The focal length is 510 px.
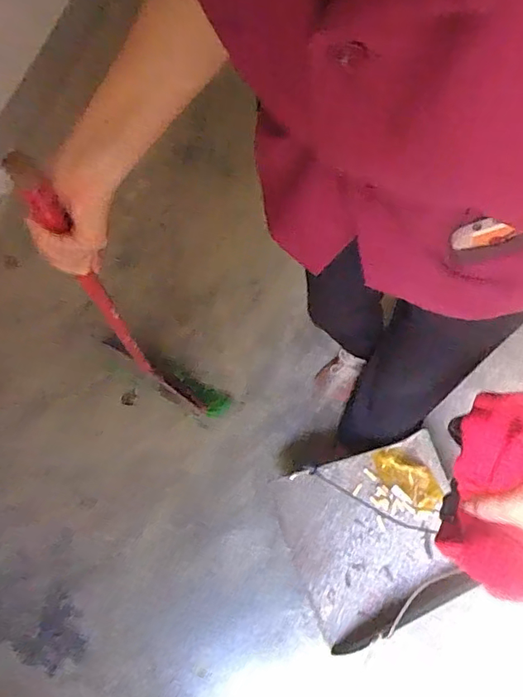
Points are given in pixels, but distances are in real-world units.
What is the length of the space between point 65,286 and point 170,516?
2.203 ft

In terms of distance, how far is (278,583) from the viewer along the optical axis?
41.05 inches

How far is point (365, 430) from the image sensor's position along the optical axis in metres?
0.97

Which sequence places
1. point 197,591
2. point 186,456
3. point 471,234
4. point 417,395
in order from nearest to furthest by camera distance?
point 471,234, point 417,395, point 197,591, point 186,456

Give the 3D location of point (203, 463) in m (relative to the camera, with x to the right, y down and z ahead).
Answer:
(-0.132, 0.259, 1.151)

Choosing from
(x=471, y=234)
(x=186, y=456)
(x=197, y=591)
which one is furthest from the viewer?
(x=186, y=456)

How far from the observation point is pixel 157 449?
120.5 cm

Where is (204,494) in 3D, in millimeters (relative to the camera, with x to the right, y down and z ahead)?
(-125, 322, 1123)

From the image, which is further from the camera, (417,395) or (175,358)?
(175,358)

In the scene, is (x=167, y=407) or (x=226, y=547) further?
(x=167, y=407)

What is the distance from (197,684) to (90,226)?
92.3 cm

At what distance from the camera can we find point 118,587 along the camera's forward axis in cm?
102.6

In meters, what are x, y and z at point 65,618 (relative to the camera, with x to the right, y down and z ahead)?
(-0.397, 0.548, 1.033)

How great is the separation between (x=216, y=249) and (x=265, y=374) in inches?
13.72

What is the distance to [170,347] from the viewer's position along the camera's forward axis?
1209 mm

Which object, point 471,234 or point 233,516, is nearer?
point 471,234

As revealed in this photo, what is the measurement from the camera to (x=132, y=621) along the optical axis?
100.8cm

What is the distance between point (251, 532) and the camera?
108.2 centimetres

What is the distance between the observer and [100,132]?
406mm

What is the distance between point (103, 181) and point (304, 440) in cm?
85.3

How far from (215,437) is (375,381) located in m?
0.41

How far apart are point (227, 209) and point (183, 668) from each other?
1.04 meters

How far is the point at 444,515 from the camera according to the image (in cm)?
52.2
